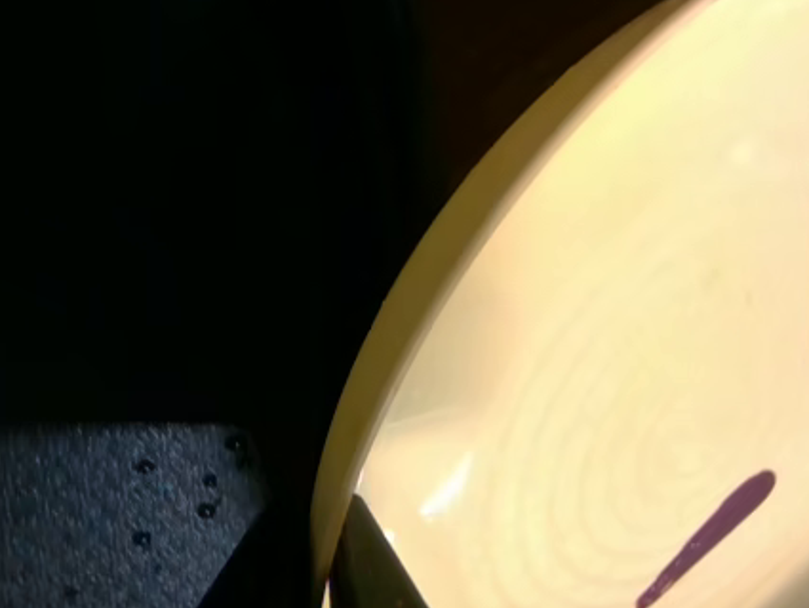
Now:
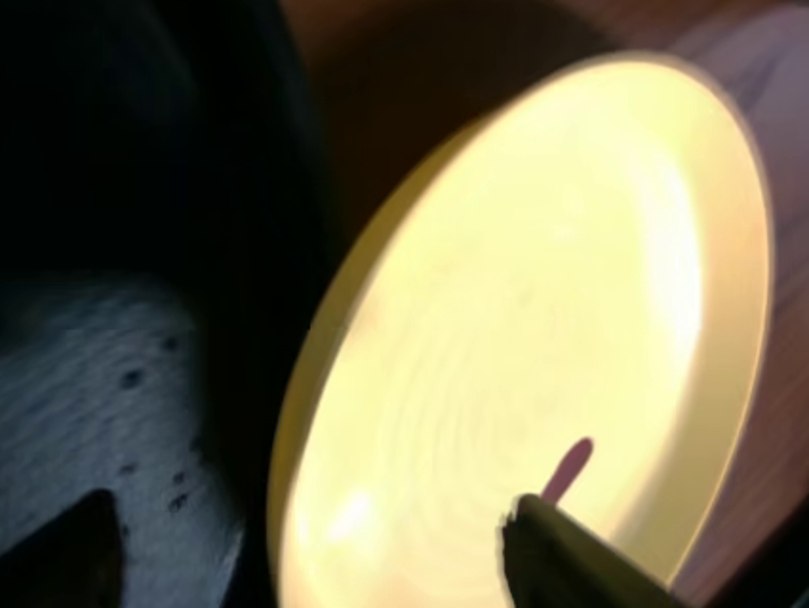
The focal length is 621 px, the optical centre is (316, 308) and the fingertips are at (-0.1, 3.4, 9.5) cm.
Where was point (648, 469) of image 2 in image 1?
out of view
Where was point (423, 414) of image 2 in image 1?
[539, 426]
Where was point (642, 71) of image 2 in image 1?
out of view
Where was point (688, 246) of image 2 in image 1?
out of view
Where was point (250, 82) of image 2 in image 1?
out of view
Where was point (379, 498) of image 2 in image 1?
[471, 524]
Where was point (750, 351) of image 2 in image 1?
out of view
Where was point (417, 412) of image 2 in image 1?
[531, 423]
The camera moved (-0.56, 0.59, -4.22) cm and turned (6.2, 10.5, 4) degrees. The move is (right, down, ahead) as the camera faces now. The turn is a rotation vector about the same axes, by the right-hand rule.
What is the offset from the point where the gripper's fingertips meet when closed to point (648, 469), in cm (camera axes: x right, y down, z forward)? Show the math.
Same point in image 1: out of view, so can't triangulate
Estimated depth: about 21.5 cm
Right of the camera: about 11.6 cm
Down from the camera: about 5.7 cm
From the fingertips = (right, down, depth) - fingertips = (11.6, 5.7, 21.5) - (-0.1, 3.4, 9.5) = (11.7, 2.3, 12.0) cm
Would the fingertips close on that exact spot? no
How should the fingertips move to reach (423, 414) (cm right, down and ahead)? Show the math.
Same point in image 1: (539, 426)
Lens distortion: small
With the camera's turn undone = (539, 426) rotated by (-6.2, -10.5, -4) degrees = (431, 478)
Shift in y = 478 - 414 = 64 px
Pixels from centre = 478 - 308 = 170 px
Depth = (focal length * move down - pixels from centre * move ahead) / shift = (621 * 0.59 - 170 * (-4.22)) / 64 = (366.39 - (-717.4)) / 64 = 1083.79 / 64 = 16.9 cm
Right of the camera = (x - centre x) * depth / focal length = (423 - 316) * 16.9 / 621 = 2.9 cm
Down from the camera = (y - centre y) * depth / focal length = (414 - 308) * 16.9 / 621 = 2.9 cm
From the fingertips = (right, down, depth) - fingertips = (2.9, 2.9, 16.9) - (-0.1, 3.4, 9.5) = (3.0, -0.5, 7.4) cm
Would the fingertips close on that exact spot? no
